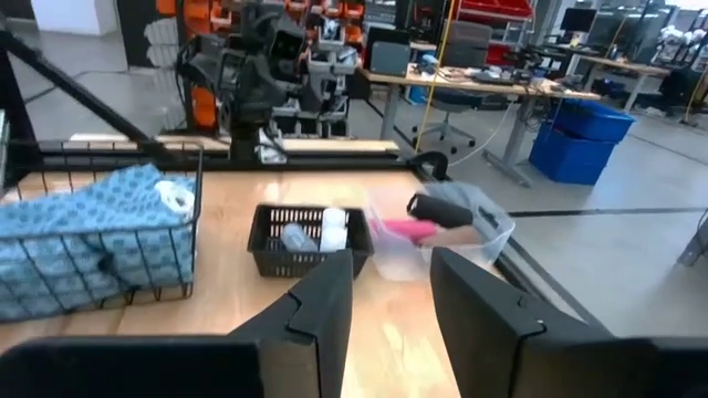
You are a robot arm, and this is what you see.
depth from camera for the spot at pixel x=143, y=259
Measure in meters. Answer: about 0.351 meters
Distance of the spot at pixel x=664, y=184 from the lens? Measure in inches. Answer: about 125.2 inches
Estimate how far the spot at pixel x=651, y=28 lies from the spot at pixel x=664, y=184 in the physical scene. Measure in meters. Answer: about 2.404 meters
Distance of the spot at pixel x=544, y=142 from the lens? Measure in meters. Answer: about 2.941 meters
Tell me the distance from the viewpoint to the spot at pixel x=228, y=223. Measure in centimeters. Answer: about 55.3 centimeters
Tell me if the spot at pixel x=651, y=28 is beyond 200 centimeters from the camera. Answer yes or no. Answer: yes
